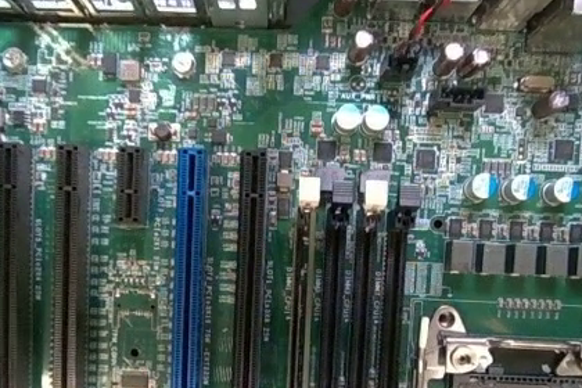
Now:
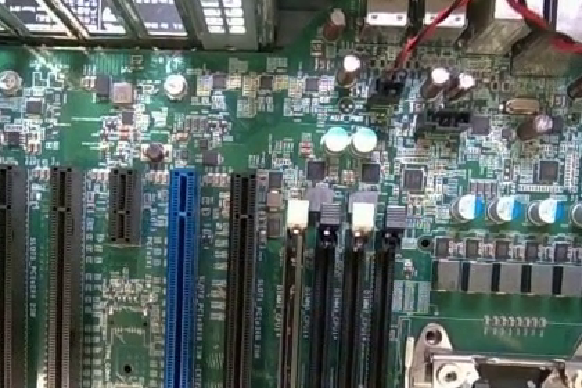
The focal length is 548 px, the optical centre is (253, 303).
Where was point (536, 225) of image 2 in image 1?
[551, 205]
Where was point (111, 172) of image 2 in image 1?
[118, 151]
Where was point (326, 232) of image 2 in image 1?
[337, 211]
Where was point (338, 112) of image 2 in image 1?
[350, 90]
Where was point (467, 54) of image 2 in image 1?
[481, 30]
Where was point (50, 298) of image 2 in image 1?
[56, 280]
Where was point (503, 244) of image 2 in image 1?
[518, 225]
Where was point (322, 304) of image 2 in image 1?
[333, 286]
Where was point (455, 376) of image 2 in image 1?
[468, 359]
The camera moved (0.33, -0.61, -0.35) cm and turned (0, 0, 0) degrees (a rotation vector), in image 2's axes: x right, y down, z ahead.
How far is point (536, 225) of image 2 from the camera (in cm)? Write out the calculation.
Match in image 1: (551, 205)
Lens distortion: small
Corrected for the turn = (551, 205) rotated by (0, 0, 0) degrees = (551, 205)
Parallax in y = 205 - 225 = -20 px
Pixels from centre = 205 - 303 = -98 px
Depth = (focal length × move down - pixels from centre × move ahead) / parallax = (548 × (-0.61) - (-98) × (-0.35)) / (-20) = (-334.28 - 34.3) / (-20) = -368.58 / (-20) = 18.4 cm
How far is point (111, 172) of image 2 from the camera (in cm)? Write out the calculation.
Match in image 1: (118, 151)
Lens distortion: small
Corrected for the turn = (118, 151) rotated by (0, 0, 0) degrees = (118, 151)
Parallax in y = 151 - 172 = -21 px
Pixels from centre = 151 - 303 = -152 px
Depth = (focal length × move down - pixels from centre × move ahead) / parallax = (548 × (-0.61) - (-152) × (-0.35)) / (-21) = (-334.28 - 53.2) / (-21) = -387.48 / (-21) = 18.5 cm
